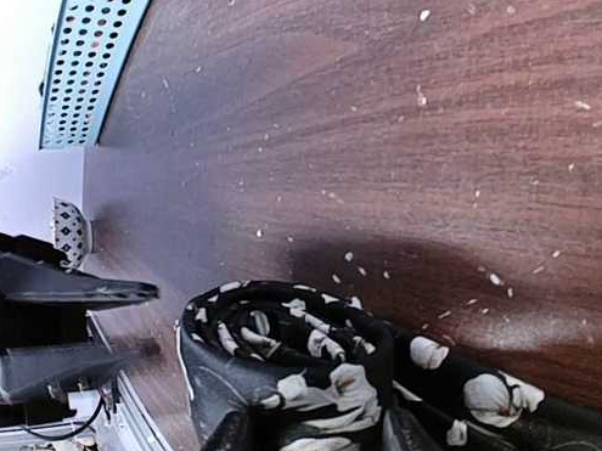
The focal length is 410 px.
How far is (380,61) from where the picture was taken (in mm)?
119

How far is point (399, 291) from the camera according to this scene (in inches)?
4.58

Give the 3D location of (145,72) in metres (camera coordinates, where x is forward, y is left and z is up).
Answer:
(0.322, 0.135, 0.131)

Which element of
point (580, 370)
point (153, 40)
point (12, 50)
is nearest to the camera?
point (580, 370)

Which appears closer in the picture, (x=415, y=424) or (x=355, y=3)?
(x=415, y=424)

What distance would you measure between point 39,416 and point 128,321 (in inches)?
7.94

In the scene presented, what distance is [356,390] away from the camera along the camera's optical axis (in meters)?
0.085

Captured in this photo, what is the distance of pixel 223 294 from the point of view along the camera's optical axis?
4.87 inches

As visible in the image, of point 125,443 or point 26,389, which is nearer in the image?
point 26,389

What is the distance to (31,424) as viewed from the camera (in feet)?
0.558

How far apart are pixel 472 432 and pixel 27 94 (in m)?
0.762

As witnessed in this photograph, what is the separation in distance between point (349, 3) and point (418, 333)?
11.0cm

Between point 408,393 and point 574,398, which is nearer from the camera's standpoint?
point 574,398

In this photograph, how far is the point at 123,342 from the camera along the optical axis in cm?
40.4

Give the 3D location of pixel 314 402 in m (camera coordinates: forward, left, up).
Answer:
(0.084, -0.003, -0.038)

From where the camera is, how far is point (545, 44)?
0.077 metres

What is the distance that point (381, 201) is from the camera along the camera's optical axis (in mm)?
121

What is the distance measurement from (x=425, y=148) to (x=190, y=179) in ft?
0.530

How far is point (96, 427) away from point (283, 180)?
2.488 ft

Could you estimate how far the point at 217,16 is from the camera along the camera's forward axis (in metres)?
0.210

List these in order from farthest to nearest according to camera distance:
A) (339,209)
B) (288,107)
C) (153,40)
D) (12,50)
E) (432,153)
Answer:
(12,50) > (153,40) > (288,107) > (339,209) > (432,153)

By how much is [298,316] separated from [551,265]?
2.71 inches

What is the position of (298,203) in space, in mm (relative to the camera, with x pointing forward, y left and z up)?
(154, 1, 8)
